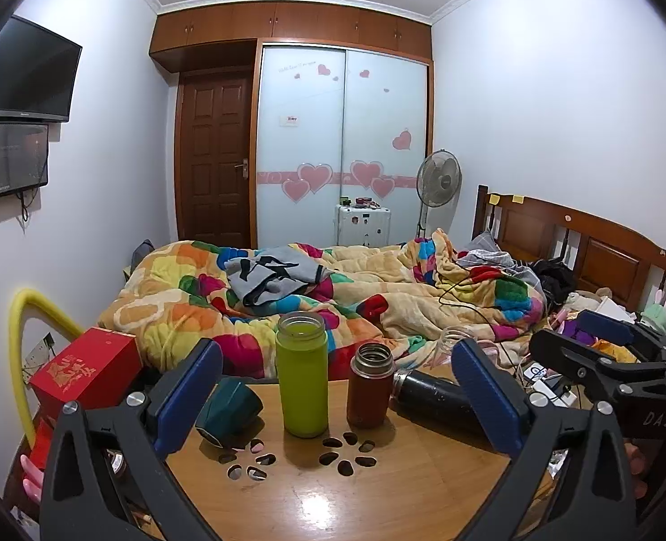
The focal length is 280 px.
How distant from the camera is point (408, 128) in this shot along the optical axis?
212.0 centimetres

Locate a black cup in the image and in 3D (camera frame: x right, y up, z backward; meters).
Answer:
[432,396], at (0.142, -0.183, -0.351)

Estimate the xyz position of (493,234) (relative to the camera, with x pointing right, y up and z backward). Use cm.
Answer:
(102.2, 22.2, -154.5)

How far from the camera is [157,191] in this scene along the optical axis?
7.121ft

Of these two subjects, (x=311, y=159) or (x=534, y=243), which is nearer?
(x=534, y=243)

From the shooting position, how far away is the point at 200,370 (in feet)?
0.326

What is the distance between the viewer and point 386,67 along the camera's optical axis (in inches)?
74.25

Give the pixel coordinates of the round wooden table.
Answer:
(337,502)

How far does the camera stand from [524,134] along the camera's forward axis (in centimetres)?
116.7

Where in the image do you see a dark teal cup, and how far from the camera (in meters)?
(230,407), 0.311 meters

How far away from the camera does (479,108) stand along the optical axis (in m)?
1.498

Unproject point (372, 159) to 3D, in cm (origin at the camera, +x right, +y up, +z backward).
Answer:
(32.9, 93.2, -216.8)

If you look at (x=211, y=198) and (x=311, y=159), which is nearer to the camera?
(x=311, y=159)

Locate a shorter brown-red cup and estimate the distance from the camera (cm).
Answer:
(371, 387), 32.9 cm

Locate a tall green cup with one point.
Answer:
[302, 376]

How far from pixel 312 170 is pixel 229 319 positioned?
5.708 ft

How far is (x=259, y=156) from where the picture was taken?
2.019 metres

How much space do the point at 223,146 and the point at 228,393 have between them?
2698 mm

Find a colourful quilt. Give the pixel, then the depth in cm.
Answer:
[337,286], 92.1 cm

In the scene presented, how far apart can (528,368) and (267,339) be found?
31.41 inches

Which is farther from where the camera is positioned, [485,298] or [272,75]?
[272,75]

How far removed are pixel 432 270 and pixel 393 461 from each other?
848 millimetres

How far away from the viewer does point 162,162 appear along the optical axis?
2219 mm
